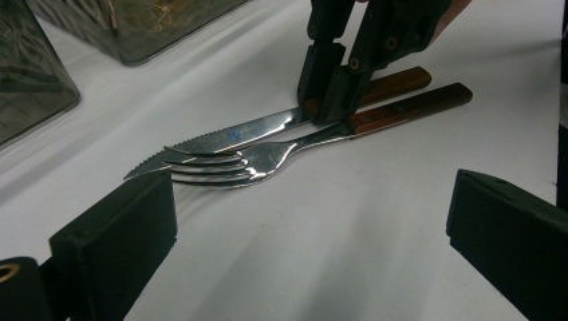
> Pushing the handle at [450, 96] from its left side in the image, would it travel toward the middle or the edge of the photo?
the edge
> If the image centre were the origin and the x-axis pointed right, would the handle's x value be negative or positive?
positive
